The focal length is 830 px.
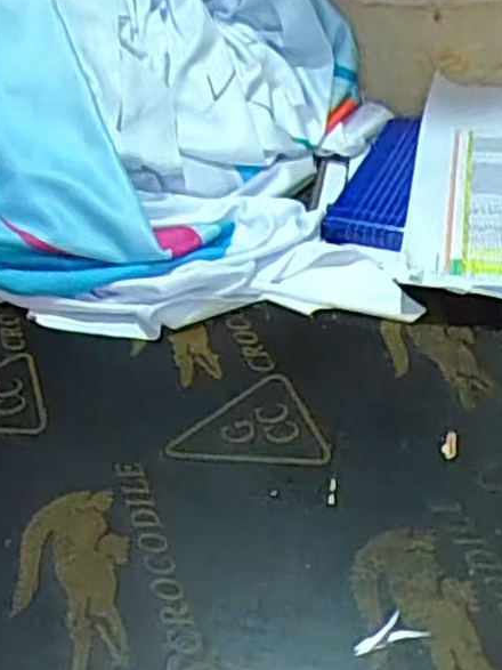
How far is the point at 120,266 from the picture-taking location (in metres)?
0.552

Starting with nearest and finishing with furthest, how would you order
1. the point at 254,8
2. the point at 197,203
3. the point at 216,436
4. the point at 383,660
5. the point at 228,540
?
the point at 383,660 → the point at 228,540 → the point at 216,436 → the point at 197,203 → the point at 254,8

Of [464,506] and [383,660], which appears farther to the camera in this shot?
[464,506]

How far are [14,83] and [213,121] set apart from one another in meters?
0.149

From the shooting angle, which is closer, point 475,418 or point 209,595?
point 209,595

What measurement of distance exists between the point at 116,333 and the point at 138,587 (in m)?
0.202

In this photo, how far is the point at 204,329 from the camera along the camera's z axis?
0.547 m

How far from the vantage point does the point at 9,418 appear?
1.609 feet

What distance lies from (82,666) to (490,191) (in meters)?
0.433

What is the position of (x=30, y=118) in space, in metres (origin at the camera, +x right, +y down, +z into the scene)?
(-0.153, -0.150, 0.581)

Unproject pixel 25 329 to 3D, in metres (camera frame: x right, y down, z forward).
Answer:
(-0.152, -0.004, 0.556)

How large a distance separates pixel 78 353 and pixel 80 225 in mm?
86

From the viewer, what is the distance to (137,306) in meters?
0.548

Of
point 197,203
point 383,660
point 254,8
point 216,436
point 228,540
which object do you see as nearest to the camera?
point 383,660

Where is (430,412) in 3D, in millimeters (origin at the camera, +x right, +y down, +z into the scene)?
(103, 45, 480)

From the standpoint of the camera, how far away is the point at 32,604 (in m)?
0.384

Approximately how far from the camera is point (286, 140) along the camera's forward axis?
67.0 cm

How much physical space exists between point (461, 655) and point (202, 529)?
5.46 inches

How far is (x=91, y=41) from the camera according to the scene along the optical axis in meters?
0.615

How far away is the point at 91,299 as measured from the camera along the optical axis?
55.6cm

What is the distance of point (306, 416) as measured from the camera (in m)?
0.479

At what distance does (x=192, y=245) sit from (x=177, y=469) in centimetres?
17.3

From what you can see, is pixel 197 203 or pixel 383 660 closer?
pixel 383 660
